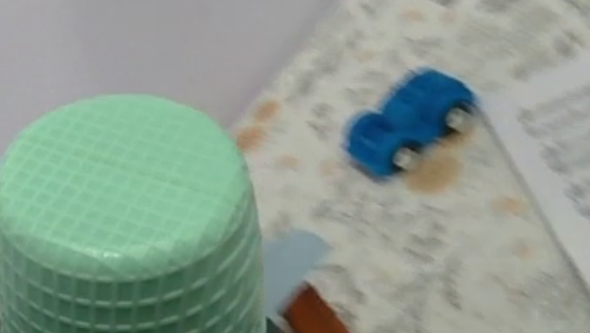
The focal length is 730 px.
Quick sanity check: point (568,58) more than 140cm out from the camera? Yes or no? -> No
